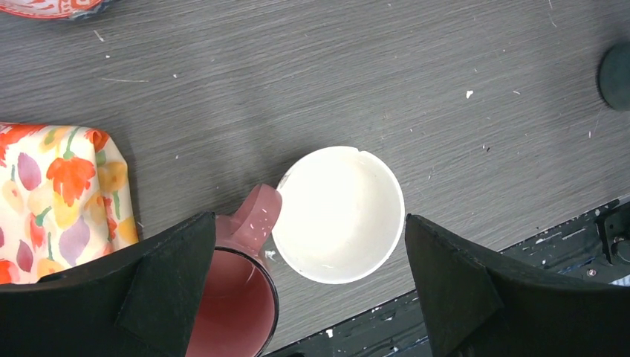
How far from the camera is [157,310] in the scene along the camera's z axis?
0.310 ft

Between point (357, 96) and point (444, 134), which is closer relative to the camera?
point (357, 96)

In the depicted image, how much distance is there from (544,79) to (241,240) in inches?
15.65

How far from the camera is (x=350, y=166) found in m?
0.29

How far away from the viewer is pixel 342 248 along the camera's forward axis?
30.2cm

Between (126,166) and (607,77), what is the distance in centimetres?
53.9

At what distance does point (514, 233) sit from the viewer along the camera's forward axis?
0.39 metres

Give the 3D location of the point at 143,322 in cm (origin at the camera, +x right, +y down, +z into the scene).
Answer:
(-4.7, 3.9, 8.7)

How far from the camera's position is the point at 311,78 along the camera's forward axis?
12.38 inches

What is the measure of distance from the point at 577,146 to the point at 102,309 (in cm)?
50.4

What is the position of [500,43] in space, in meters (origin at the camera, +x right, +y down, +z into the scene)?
(0.211, -0.155, 0.361)

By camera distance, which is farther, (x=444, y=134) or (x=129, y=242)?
(x=444, y=134)

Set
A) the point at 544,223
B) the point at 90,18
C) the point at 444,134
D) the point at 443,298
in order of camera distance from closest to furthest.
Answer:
the point at 443,298 < the point at 90,18 < the point at 444,134 < the point at 544,223

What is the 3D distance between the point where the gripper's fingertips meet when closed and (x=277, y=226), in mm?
111

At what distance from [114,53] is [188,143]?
0.10m

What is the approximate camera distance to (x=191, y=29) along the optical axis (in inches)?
11.27

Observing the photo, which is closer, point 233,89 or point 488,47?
point 233,89

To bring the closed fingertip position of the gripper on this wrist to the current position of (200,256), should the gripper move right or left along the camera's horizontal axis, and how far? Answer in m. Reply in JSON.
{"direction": "left", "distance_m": 0.044}

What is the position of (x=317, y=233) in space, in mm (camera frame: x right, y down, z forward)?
(3, 50, 310)

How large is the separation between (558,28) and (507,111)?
0.393 ft

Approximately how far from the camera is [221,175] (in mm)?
302

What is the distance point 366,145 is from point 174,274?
0.26m

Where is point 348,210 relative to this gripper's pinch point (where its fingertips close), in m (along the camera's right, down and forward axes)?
(0.035, 0.012, 0.168)

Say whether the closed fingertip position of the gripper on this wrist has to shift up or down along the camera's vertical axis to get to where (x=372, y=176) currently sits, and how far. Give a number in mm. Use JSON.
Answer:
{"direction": "up", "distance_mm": 21}

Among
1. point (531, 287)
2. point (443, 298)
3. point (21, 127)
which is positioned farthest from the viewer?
point (21, 127)

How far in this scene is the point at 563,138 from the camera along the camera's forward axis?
0.39 meters

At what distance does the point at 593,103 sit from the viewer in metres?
0.40
